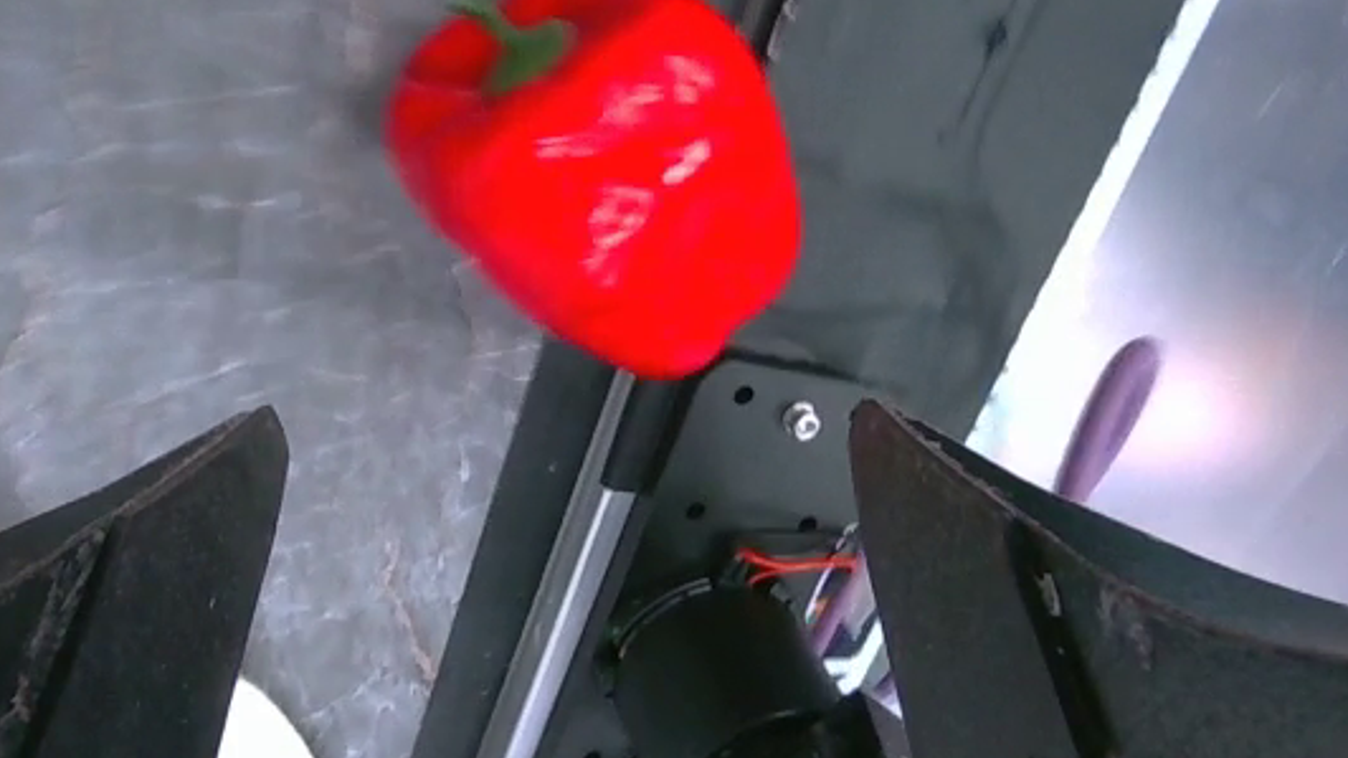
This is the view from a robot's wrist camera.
Q: Planning a pinch grasp on the red pepper: how wide is it? Answer in millimetres.
A: 91 mm
Q: hey which is further back, the black rail or the red pepper
A: the black rail
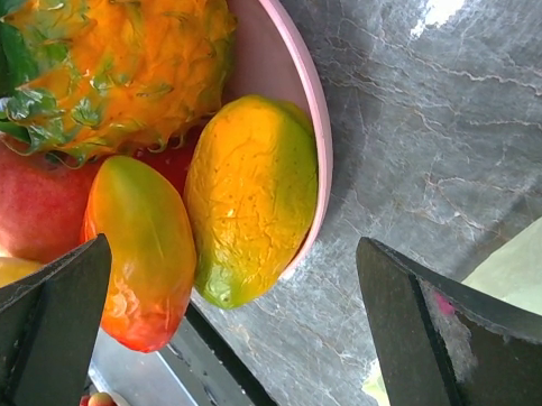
Q: Planning a pinch grasp on the yellow-green mango @ column 253, row 197: how wide is it? Answer in millimetres.
A: 60 mm
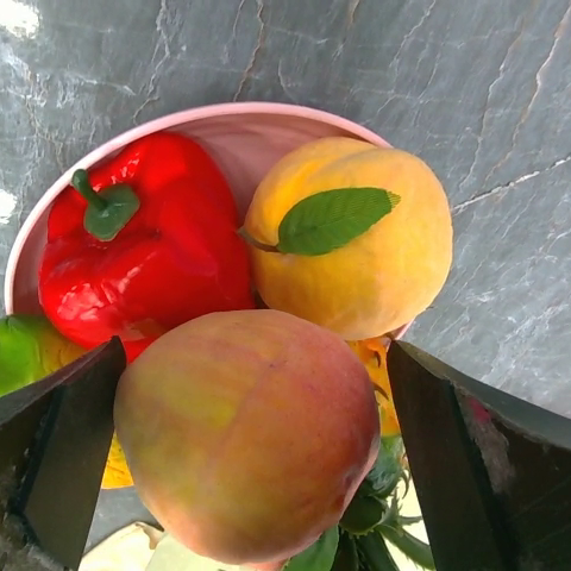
Q: Planning a pinch grasp on the green leaf: how wide is it? Answer in millimetres.
A: 17 mm
